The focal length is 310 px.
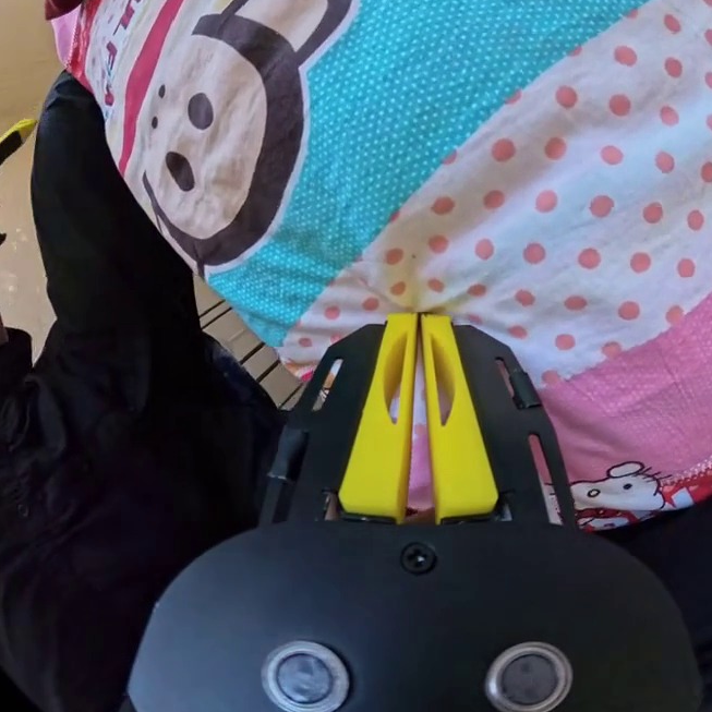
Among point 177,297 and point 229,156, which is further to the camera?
point 177,297

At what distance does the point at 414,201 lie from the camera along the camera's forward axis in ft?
0.33

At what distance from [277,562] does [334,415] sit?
0.04 metres

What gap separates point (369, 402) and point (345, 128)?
0.302 feet

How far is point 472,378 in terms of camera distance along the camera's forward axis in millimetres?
85

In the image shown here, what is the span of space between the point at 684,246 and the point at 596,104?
0.199 ft

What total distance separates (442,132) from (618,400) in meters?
0.13

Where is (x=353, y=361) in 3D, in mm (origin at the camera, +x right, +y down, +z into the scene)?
(-1, 2, 97)

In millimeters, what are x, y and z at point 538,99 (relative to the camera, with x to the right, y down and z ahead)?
(54, -81, 63)

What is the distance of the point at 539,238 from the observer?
0.290 feet

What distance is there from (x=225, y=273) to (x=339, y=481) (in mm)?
140

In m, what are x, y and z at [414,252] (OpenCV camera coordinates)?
(0.022, -0.040, 0.113)

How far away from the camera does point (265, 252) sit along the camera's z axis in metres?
0.14

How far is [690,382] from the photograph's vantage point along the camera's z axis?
78mm

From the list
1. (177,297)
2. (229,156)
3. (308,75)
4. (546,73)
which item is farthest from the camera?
(177,297)

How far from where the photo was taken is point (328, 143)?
0.10m

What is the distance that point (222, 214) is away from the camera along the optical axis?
0.449ft

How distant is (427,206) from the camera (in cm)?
9.9

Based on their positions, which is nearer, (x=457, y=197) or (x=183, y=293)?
(x=457, y=197)

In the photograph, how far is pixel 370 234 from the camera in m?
0.12

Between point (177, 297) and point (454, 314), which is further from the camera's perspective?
point (177, 297)

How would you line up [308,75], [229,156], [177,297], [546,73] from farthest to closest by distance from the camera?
[177,297] > [229,156] > [308,75] > [546,73]

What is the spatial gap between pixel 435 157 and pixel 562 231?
0.169ft
